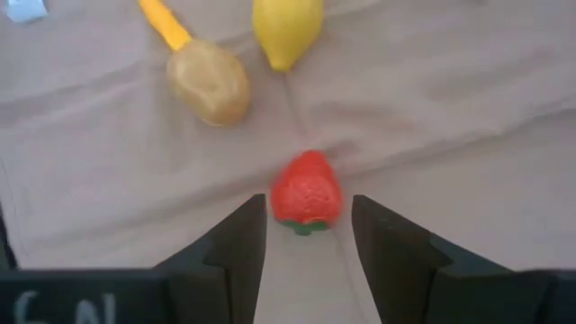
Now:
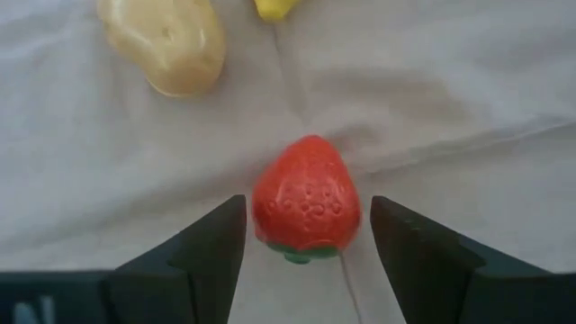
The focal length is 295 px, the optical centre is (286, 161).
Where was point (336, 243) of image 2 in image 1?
[326, 218]
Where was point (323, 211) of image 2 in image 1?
[317, 199]
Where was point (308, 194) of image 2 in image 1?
[308, 189]
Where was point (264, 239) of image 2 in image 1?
[279, 219]
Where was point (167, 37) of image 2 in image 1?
[213, 91]
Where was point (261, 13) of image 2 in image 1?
[274, 68]
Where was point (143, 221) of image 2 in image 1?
[194, 212]
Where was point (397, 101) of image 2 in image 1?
[370, 122]
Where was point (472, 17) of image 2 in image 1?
[422, 61]
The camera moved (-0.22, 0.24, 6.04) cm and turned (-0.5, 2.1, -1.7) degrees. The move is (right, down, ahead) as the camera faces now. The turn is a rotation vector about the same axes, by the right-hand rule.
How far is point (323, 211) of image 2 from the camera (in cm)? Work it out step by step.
Same point in image 1: (317, 199)
Lens distortion: small
Corrected for the turn = (317, 199) rotated by (0.5, -2.1, 1.7) degrees = (305, 197)
Disparity in x = 305 - 323 = -18 px
Pixels from centre = 305 - 286 = 19 px
Depth = (focal length * move right - pixels from centre * move ahead) / disparity = (295 * (-0.22) - 19 * 6.04) / (-18) = (-64.9 - 114.76) / (-18) = -179.66 / (-18) = 10.0 cm
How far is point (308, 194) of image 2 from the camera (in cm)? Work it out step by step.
Same point in image 1: (308, 189)
Lens distortion: small
Corrected for the turn = (308, 189) rotated by (0.5, -2.1, 1.7) degrees = (296, 187)
Disparity in x = 296 - 308 = -12 px
Pixels from centre = 296 - 286 = 10 px
Depth = (focal length * move right - pixels from centre * move ahead) / disparity = (295 * (-0.22) - 10 * 6.04) / (-12) = (-64.9 - 60.4) / (-12) = -125.3 / (-12) = 10.4 cm
